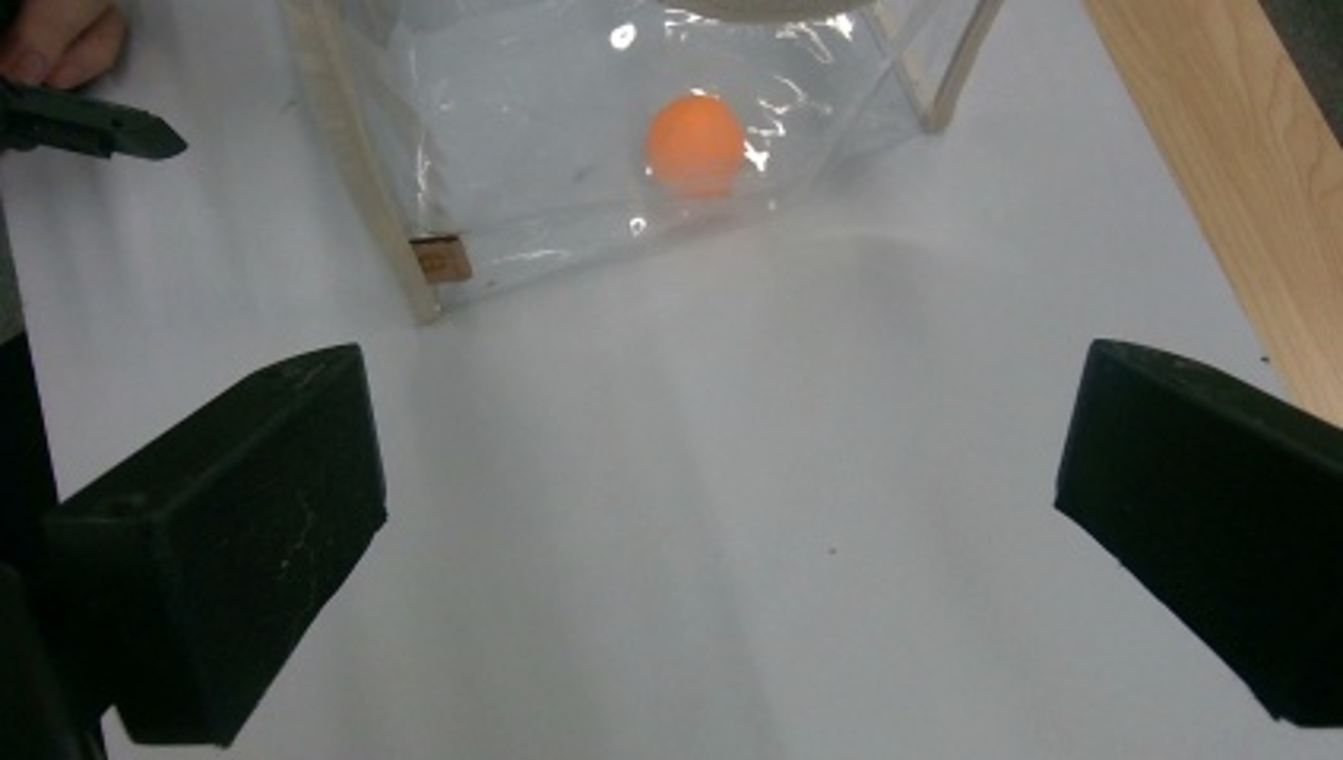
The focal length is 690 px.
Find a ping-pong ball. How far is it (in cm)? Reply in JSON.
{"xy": [698, 134], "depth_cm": 30.5}
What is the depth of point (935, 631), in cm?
26.9
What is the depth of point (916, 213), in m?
0.300
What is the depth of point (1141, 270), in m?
0.294
